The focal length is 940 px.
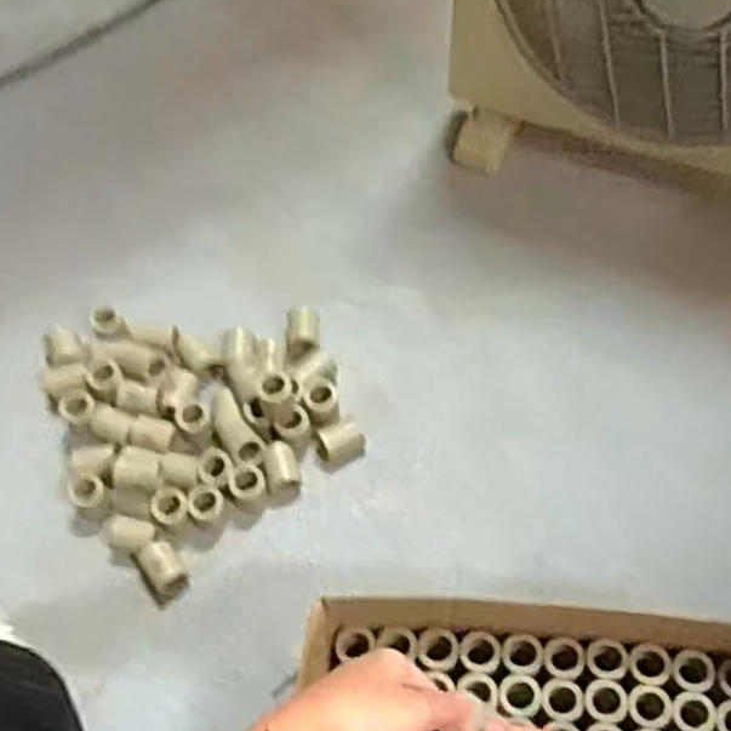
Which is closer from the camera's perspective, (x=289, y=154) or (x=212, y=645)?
(x=212, y=645)

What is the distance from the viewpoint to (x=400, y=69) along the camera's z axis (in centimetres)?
101.7

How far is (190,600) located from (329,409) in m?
0.19

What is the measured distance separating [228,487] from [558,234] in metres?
0.38

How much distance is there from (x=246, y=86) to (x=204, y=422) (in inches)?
16.33

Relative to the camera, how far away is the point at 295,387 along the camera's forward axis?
0.77 metres

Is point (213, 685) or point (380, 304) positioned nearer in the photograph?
point (213, 685)

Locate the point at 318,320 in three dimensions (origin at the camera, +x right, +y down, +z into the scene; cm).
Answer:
(-4.2, -3.8, 84.2)

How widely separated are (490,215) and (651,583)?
371mm

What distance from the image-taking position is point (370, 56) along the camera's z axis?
103.1 centimetres

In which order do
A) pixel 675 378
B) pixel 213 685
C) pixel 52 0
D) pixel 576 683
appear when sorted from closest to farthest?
pixel 576 683 → pixel 213 685 → pixel 675 378 → pixel 52 0

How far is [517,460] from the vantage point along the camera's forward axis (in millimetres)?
783

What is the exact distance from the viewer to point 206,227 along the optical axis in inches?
36.91

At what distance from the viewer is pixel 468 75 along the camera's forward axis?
875 mm

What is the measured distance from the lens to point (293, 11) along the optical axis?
1.07 m

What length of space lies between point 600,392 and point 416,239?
22.3 centimetres

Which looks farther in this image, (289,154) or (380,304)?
(289,154)

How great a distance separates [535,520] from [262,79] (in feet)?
1.84

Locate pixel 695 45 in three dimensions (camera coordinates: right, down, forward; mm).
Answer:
(251, -241, 740)

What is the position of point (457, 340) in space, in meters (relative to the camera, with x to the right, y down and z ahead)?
(0.082, -0.021, 0.839)

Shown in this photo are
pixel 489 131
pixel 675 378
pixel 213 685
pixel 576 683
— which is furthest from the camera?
pixel 489 131

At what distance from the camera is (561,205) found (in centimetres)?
88.8

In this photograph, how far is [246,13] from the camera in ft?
3.52
